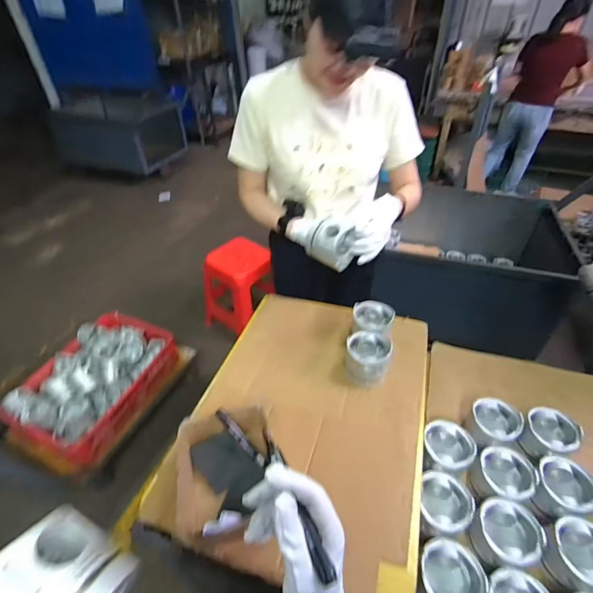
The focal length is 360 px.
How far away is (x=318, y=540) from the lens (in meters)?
0.31

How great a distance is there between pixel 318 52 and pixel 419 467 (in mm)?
842

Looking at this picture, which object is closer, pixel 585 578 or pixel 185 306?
pixel 585 578

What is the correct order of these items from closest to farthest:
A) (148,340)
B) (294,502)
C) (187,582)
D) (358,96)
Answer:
(294,502) < (358,96) < (187,582) < (148,340)

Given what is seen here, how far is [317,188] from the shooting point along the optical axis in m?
0.89

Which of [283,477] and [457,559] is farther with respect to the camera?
[457,559]

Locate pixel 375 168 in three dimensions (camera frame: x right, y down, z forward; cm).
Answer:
(20.4, -33.4, 93.2)

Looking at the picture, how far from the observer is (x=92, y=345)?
1.58 m

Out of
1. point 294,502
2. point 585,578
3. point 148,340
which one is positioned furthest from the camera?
point 148,340

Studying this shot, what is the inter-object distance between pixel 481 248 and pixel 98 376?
6.476ft

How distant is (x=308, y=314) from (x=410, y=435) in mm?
425

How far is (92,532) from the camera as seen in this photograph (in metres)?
0.31

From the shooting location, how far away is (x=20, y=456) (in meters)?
1.36

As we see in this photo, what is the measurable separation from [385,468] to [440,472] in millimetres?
113

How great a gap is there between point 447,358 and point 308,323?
40.1cm

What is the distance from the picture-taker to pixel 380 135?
88.3 cm

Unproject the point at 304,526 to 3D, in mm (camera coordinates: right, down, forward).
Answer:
(7, 199, 310)

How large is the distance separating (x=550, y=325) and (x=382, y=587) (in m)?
1.28

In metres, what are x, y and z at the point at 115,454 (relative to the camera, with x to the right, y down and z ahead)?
(-0.714, 0.623, 1.416)

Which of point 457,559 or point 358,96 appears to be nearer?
point 457,559

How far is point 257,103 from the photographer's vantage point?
837 mm

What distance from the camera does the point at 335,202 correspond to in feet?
2.98

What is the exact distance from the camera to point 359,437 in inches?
30.37
